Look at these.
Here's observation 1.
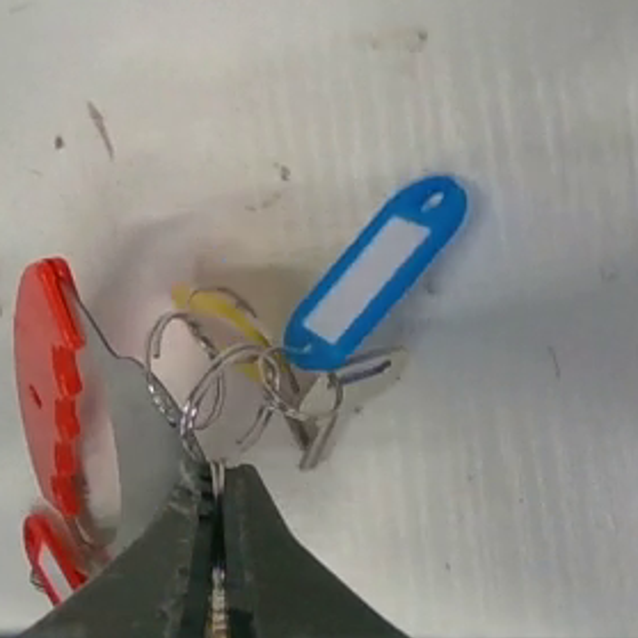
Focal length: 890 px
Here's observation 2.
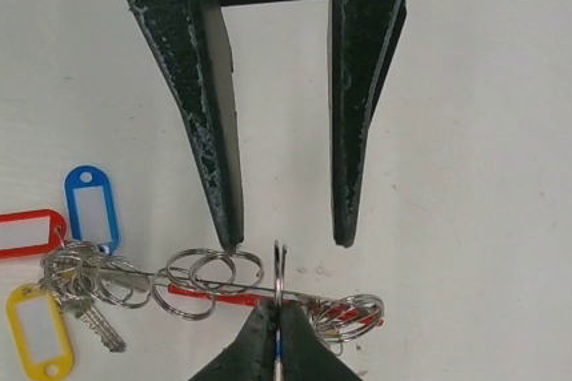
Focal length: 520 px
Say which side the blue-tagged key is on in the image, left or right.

left

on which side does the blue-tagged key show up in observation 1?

right

